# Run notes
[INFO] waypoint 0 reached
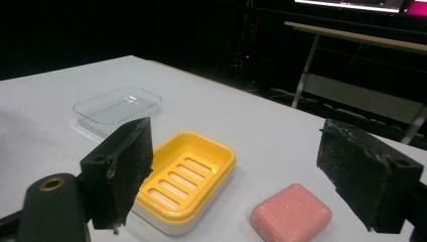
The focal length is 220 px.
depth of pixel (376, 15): 60.7 inches
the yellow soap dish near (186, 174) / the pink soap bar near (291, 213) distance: 5.1 inches
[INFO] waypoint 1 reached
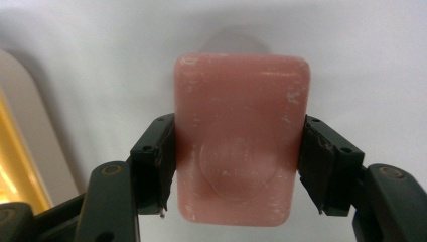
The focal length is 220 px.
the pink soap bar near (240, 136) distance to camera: 3.0 inches
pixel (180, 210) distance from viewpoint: 3.6 inches
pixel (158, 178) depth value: 2.7 inches
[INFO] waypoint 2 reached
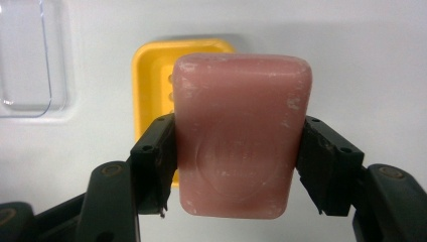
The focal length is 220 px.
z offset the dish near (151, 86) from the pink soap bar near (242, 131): 5.1 inches
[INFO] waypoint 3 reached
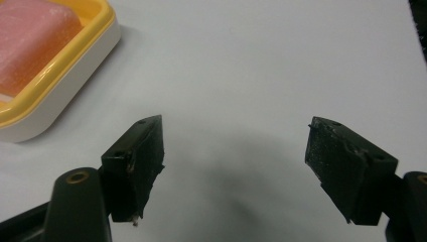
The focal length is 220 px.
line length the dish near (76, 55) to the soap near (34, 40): 1.1 inches
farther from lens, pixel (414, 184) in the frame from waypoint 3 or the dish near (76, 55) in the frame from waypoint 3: the dish near (76, 55) in the frame from waypoint 3
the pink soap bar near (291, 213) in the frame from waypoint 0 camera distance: 8.8 inches
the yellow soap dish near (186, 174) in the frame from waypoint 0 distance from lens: 11.0 inches
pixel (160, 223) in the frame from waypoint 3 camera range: 5.2 inches
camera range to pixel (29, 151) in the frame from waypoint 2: 10.2 inches
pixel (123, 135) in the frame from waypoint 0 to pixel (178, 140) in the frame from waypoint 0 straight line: 9.1 inches
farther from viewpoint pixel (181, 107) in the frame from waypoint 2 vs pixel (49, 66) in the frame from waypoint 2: pixel (49, 66) in the frame from waypoint 2
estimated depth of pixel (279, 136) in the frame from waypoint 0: 15.9 inches
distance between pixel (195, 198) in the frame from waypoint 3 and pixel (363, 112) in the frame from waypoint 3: 6.2 inches
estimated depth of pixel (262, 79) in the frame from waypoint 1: 2.8 inches
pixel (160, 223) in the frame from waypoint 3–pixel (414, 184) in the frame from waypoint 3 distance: 4.8 inches
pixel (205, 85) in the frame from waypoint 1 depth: 2.8 inches
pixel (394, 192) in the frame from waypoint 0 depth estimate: 2.5 inches
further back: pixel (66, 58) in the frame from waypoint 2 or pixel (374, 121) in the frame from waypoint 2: pixel (66, 58) in the frame from waypoint 2
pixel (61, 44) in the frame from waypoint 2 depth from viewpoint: 9.3 inches
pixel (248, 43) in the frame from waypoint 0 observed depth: 75.2 inches
